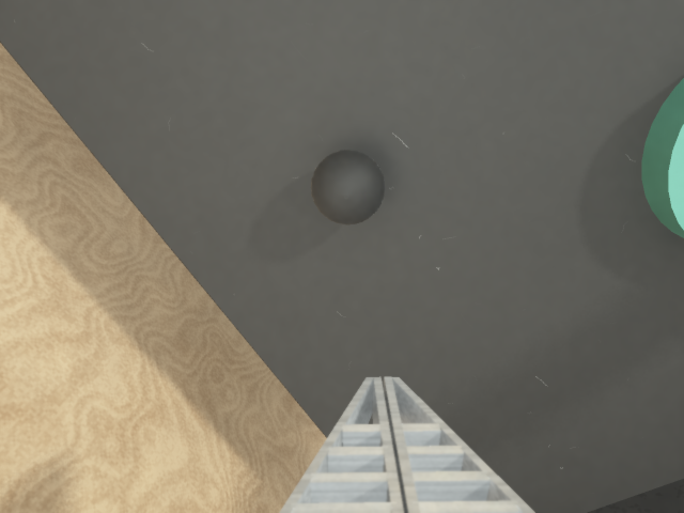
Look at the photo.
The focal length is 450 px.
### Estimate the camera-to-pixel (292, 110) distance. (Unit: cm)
About 25 cm

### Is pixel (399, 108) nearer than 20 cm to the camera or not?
No

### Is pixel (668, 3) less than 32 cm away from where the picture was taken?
Yes

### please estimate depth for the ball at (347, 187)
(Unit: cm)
About 22 cm

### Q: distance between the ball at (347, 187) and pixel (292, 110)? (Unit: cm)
About 6 cm

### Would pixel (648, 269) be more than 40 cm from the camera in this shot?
No

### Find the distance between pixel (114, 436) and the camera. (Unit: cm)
About 34 cm

